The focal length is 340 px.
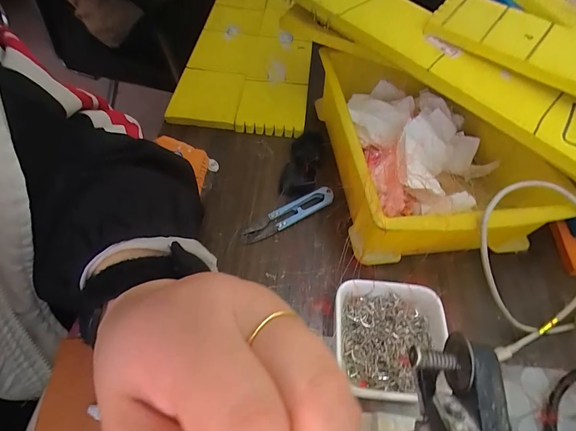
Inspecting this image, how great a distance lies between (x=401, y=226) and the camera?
247mm

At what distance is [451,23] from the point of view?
310 millimetres

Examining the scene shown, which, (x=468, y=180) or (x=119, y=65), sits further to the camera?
(x=119, y=65)

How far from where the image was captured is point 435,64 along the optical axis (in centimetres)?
30.4

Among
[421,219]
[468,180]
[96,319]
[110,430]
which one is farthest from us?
[468,180]

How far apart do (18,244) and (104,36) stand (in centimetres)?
79.2

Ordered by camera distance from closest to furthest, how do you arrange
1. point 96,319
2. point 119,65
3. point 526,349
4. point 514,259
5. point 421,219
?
1. point 96,319
2. point 421,219
3. point 526,349
4. point 514,259
5. point 119,65

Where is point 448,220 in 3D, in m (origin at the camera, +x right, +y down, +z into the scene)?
(0.120, 0.003, 0.251)

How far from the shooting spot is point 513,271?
0.308 meters

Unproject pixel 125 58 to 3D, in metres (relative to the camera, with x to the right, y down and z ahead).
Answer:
(-0.406, -0.392, 0.840)

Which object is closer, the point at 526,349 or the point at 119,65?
the point at 526,349

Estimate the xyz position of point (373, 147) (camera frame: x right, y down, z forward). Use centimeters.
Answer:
(8.7, -7.0, 34.3)

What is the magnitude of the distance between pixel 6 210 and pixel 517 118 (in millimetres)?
363

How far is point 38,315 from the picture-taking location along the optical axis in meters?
0.278

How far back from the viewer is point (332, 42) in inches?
14.47

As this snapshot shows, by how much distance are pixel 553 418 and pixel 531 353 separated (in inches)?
1.88

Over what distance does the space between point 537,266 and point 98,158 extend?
386 mm

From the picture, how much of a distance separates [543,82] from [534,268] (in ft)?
0.546

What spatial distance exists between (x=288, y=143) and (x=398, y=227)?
19.0 cm

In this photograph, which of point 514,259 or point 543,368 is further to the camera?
point 514,259

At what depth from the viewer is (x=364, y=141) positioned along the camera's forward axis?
352 millimetres

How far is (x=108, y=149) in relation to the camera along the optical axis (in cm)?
24.7

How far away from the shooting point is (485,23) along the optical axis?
305 millimetres
